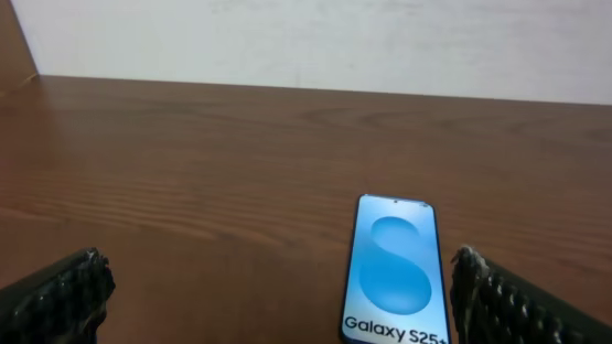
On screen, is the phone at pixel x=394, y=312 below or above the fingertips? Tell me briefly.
The phone at pixel x=394, y=312 appears below the fingertips in the picture.
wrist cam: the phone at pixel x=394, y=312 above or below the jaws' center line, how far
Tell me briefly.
15.0cm down in the tool frame.
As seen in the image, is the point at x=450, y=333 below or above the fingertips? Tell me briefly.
The point at x=450, y=333 appears below the fingertips in the image.
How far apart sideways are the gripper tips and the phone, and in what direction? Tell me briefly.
About 7.9cm right.
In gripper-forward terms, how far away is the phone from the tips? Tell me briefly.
About 10.8cm, forward only.
